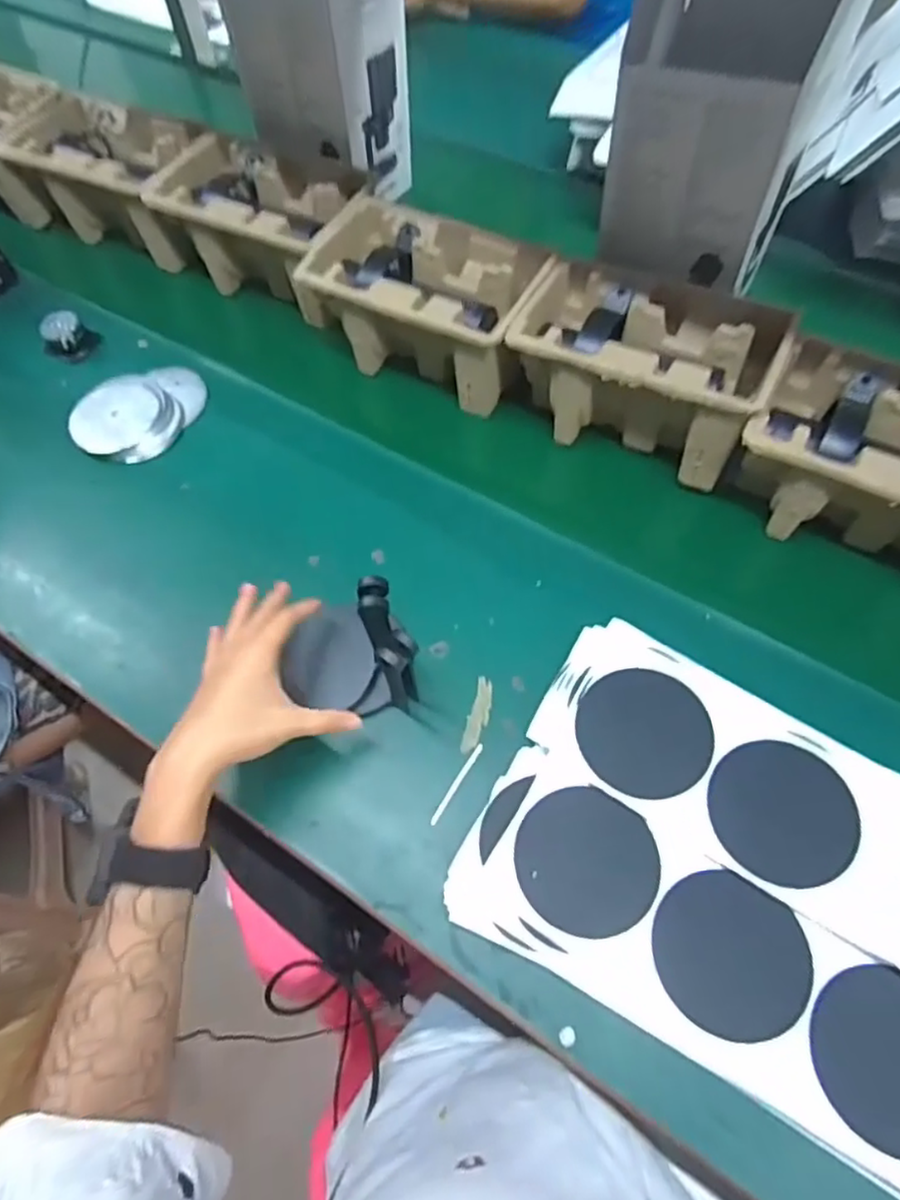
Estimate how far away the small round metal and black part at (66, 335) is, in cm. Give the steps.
Edges: (40, 336), (101, 337)
Physical size ≈ 7.0 cm
Apparent size = √((101 - 40)² + (337 - 336)²) = 61 px
Focal length ≈ 650 px
Distance from the camera = focal length · physical size / apparent size = 650 · 7.0 / 61 = 74.6 cm
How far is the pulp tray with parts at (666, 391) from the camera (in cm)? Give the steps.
Edges: (511, 323), (761, 409)
Physical size ≈ 25.1 cm
Apparent size = √((761 - 511)² + (409 - 323)²) = 264 px
Distance from the camera = focal length · physical size / apparent size = 650 · 25.1 / 264 = 61.8 cm
